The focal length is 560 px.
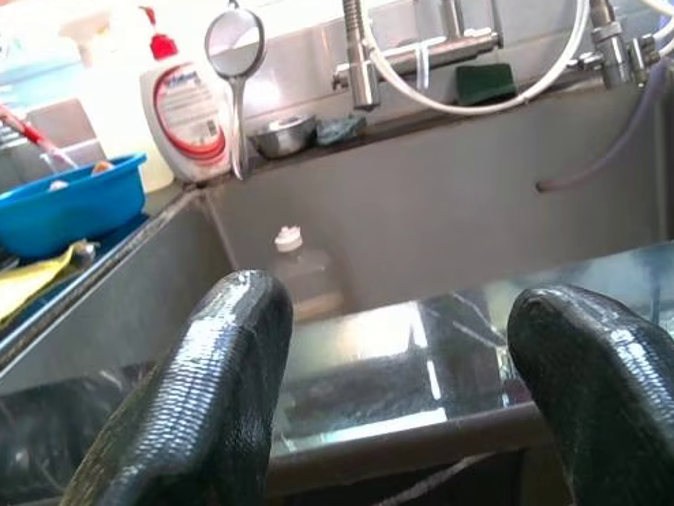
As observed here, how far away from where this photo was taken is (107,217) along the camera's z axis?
509 mm

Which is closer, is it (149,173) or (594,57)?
(594,57)

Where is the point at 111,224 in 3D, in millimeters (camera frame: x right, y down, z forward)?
(-204, -26, 515)

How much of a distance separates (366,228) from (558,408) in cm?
54.9

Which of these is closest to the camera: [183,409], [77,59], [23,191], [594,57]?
[183,409]

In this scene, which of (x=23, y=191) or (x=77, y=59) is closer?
(x=23, y=191)

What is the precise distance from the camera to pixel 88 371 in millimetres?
367

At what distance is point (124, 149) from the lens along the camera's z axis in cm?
63.9

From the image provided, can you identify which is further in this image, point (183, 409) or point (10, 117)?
point (10, 117)

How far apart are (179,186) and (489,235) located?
35.5cm

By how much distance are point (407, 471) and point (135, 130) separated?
56.6 cm

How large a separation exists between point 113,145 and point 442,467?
0.591 metres

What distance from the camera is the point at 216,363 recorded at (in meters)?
0.068

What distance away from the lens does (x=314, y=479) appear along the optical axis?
155mm

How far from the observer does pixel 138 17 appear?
0.604 meters

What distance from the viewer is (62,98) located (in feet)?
2.188

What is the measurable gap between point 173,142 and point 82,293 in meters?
0.269

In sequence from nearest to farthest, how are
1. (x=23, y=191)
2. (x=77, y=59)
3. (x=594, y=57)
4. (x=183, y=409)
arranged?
1. (x=183, y=409)
2. (x=594, y=57)
3. (x=23, y=191)
4. (x=77, y=59)

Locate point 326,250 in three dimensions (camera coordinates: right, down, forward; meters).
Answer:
(-0.011, -0.003, 0.644)

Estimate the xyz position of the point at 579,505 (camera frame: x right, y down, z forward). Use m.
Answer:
(0.037, 0.038, 0.080)

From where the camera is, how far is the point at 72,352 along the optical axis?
35.8cm

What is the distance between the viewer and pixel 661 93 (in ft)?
1.788

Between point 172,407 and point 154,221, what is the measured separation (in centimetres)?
48.7
